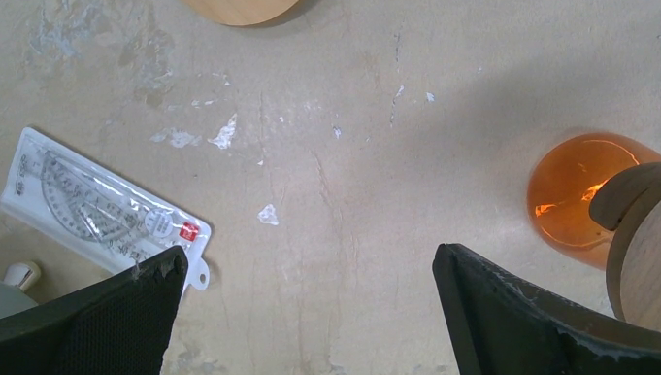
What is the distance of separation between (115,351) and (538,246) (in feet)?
0.96

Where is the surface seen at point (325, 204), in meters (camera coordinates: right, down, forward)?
(-0.004, 0.013, 0.323)

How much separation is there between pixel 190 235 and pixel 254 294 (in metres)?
0.07

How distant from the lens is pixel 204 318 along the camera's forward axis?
14.16 inches

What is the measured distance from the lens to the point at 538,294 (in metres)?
0.10

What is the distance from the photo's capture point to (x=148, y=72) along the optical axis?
32.1 cm

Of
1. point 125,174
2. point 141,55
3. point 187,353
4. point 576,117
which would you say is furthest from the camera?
point 187,353

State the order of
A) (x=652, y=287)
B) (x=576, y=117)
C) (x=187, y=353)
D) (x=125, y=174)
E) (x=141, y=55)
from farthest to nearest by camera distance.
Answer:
(x=187, y=353) > (x=125, y=174) > (x=141, y=55) > (x=576, y=117) > (x=652, y=287)

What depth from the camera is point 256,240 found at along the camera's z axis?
338 millimetres

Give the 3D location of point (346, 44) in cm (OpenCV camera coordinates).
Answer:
(1.1, -10.2, 29.6)

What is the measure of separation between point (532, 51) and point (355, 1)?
0.13 metres

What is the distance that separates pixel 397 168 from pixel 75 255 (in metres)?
0.28

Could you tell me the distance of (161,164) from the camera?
1.100ft

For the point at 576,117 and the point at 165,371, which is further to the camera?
the point at 165,371

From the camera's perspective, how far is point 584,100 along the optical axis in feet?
0.92

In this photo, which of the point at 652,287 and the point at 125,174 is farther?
the point at 125,174

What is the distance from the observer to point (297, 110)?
311 millimetres

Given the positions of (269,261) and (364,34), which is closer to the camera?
(364,34)

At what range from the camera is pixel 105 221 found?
350mm

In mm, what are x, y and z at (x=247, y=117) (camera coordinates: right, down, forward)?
(-63, -53, 317)

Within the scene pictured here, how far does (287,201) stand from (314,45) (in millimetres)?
118

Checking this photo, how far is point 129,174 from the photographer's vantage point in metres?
0.34

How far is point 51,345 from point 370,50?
0.860 ft
